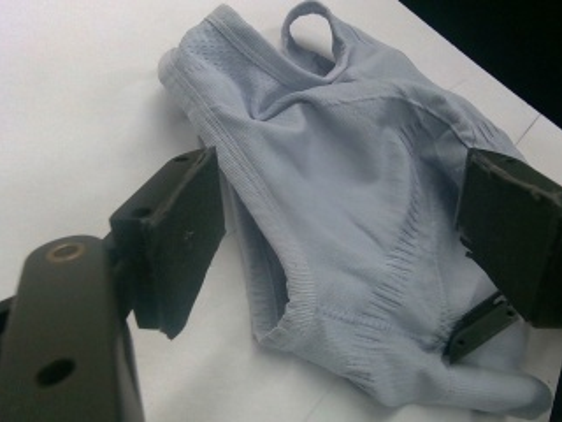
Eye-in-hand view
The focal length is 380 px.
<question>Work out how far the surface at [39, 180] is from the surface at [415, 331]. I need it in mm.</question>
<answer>203 mm.</answer>
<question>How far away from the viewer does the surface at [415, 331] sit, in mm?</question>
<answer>193 mm.</answer>
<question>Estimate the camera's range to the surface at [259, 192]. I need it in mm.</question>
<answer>191 mm.</answer>
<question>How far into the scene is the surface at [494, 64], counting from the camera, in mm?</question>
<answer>861 mm.</answer>
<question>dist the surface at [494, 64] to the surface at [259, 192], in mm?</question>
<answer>913 mm.</answer>
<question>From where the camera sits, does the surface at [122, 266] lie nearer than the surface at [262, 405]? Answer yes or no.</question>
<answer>Yes.</answer>
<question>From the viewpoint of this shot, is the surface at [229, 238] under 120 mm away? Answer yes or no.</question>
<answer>No.</answer>
